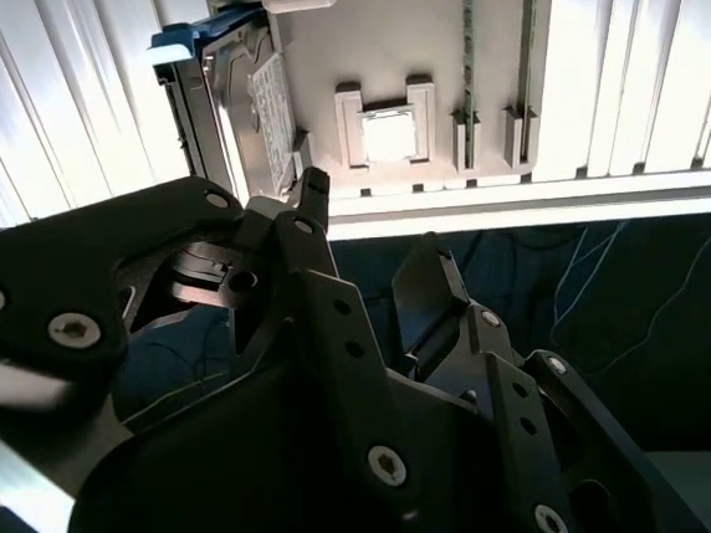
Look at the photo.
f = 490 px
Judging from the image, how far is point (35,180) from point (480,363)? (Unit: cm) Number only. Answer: 40.1
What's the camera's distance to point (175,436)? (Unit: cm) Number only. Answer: 6.3
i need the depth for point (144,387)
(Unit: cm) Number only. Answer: 163.6
